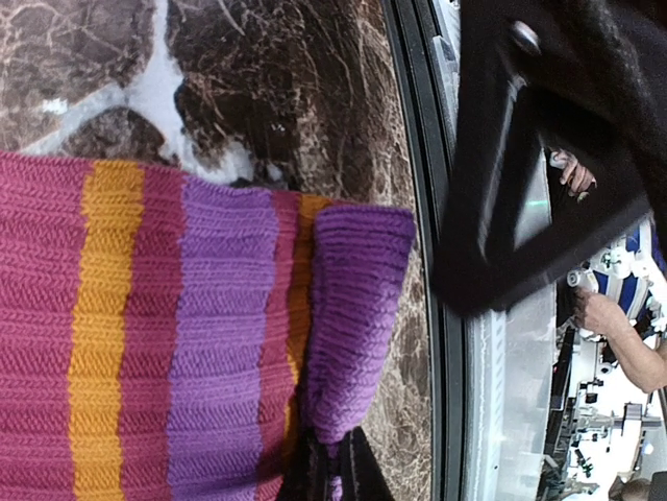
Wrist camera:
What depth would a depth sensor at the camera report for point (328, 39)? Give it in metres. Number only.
0.115
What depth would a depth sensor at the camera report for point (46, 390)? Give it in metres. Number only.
0.045
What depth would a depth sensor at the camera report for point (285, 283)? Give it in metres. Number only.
0.087
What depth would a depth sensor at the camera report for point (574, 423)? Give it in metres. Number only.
2.261
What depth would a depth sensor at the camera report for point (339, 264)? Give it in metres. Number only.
0.089
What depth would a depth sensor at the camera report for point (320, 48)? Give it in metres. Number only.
0.111
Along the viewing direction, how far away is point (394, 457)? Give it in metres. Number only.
0.133
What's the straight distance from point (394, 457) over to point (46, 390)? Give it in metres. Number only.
0.133
